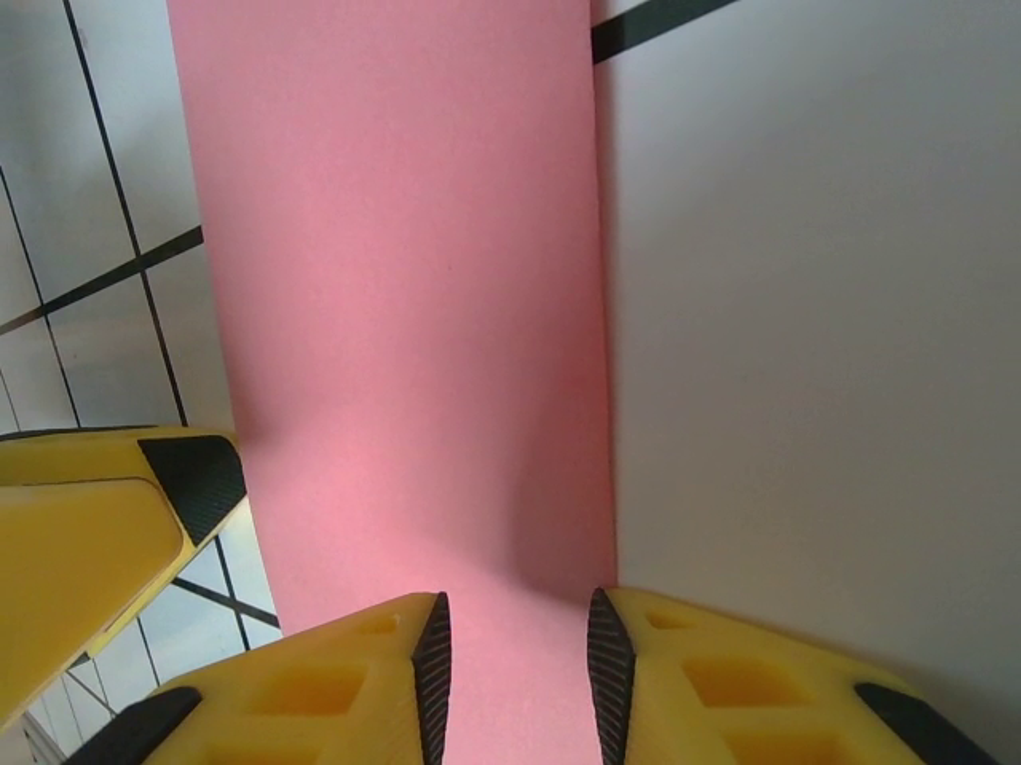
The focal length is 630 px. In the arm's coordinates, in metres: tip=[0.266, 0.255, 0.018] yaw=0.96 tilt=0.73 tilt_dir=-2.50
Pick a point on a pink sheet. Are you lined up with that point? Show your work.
Pink sheet: pixel (394, 150)
Where the gripper would land, going straight down: (553, 599)
Offset right in the picture ≈ -0.027 m
Offset up in the picture ≈ 0.069 m
Picture right, in the arm's axes = (cos(yaw), sin(yaw)) = (cos(0.96), sin(0.96)) = (0.574, 0.819)
Picture up, in the arm's axes = (-sin(yaw), cos(yaw)) = (-0.819, 0.574)
Move = offset right × picture right + offset up × picture up = -0.027 × (0.574, 0.819) + 0.069 × (-0.819, 0.574) = (-0.072, 0.017) m
New position = tip + move = (0.266, 0.255) + (-0.072, 0.017) = (0.194, 0.272) m
Length of the move = √((-0.072)² + 0.017²) = 0.074 m
Lined up (within 0.02 m)? 0.074 ≥ 0.02, so no
